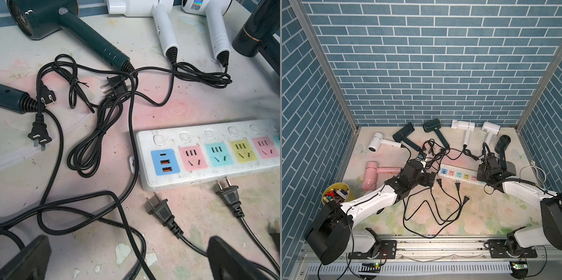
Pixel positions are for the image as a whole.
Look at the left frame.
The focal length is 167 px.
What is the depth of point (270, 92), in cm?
35.7
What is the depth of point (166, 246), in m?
0.206
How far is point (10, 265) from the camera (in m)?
0.067
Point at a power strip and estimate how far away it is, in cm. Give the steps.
Location: (228, 172)
Opposite edges: (224, 122), (233, 176)
Apparent size = √((233 - 224)² + (176 - 122)²) = 55 px
Real size ≈ 7.8 cm
Distance from the camera = focal length · real size / apparent size = 167 · 7.8 / 55 = 23.7 cm
